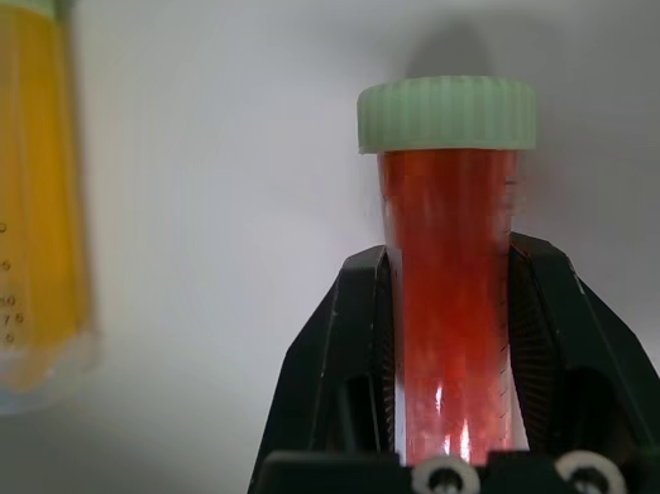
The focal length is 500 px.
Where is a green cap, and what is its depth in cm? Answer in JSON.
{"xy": [434, 113], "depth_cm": 7.9}
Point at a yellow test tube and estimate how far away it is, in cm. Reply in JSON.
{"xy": [46, 343], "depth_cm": 13.6}
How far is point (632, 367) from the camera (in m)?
0.07
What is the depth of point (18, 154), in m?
0.12
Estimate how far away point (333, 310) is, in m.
0.08
